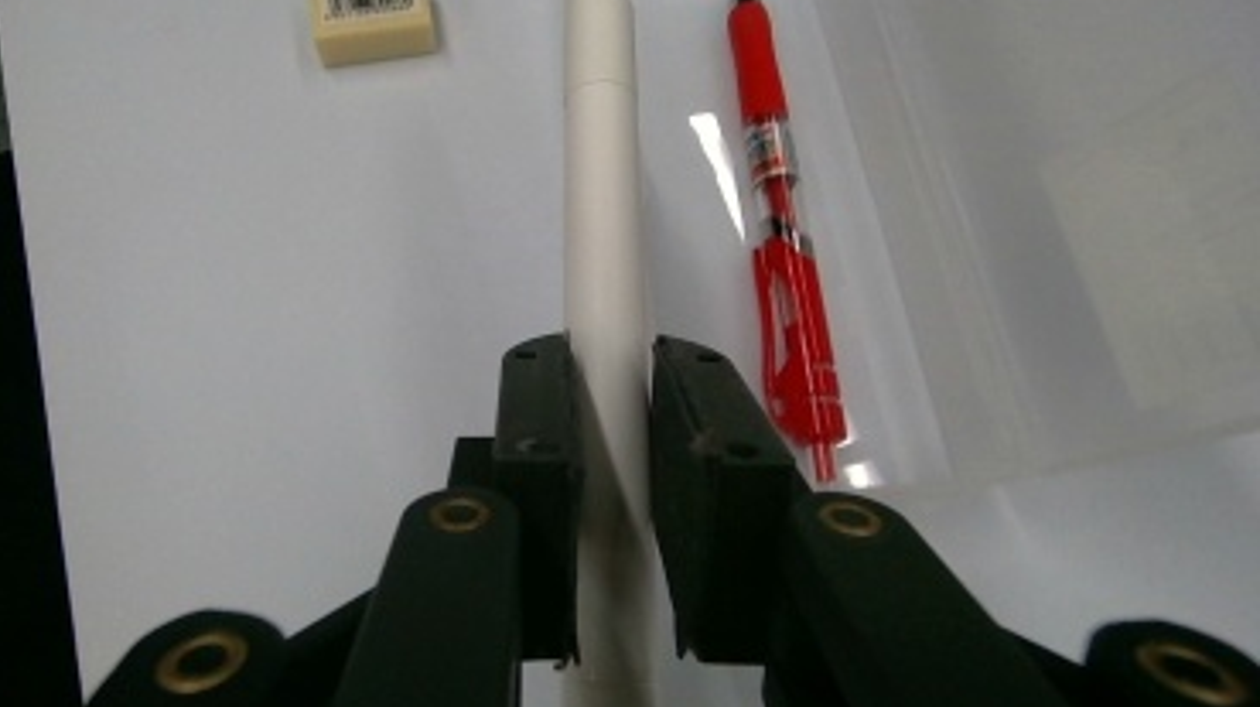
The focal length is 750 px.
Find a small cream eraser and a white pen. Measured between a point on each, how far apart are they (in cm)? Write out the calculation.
Small cream eraser: pixel (373, 15), depth ≈ 19.9 cm
White pen: pixel (602, 189), depth ≈ 9.7 cm
Difference across the image ≈ 8.6 cm
Depth difference = 19.9 − 9.7 = 10.2 cm
Straight-line distance = √(difference across the image² + depth difference²) = √(8.6² + 10.2²) = 13.3 cm
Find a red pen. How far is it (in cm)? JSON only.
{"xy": [780, 223], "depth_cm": 17.9}
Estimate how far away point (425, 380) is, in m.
0.173
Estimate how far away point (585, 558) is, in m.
0.084
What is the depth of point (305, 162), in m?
0.196
